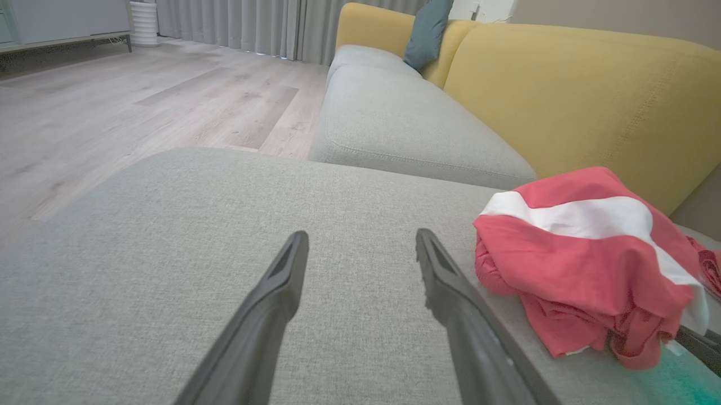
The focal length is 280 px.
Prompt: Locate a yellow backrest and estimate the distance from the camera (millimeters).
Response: [563, 95], 685 mm

